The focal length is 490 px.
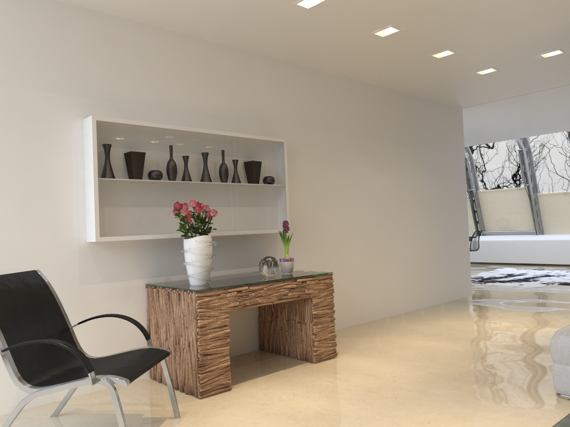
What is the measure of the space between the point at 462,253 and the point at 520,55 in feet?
10.3

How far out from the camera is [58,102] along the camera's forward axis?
3.60 m

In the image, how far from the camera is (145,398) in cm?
348

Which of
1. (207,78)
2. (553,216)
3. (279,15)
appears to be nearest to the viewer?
(279,15)

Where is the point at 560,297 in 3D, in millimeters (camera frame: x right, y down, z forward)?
(3962, 1203, 7091)

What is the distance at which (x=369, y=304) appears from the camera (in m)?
5.90

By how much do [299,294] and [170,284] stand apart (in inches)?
41.3

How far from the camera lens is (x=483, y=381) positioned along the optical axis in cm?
355

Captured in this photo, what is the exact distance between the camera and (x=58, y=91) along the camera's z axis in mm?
3606

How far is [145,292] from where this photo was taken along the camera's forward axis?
3.98 metres

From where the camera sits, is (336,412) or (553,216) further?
(553,216)

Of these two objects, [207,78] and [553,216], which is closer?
[207,78]

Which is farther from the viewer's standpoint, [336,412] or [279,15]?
[279,15]

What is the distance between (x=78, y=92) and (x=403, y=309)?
4.59 meters

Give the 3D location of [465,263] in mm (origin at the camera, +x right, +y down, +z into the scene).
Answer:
(2745, 757, 7501)

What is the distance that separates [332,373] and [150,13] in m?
3.19

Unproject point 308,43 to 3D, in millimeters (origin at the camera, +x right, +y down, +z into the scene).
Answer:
(225, -1615, 4689)

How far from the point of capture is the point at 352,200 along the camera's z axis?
19.0 feet

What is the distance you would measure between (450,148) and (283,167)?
357 centimetres

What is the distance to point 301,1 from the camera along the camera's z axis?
381 centimetres

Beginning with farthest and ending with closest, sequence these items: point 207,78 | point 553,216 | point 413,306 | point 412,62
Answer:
1. point 553,216
2. point 413,306
3. point 412,62
4. point 207,78

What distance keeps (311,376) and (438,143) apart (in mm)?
4512

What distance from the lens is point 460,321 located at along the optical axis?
5.67 meters
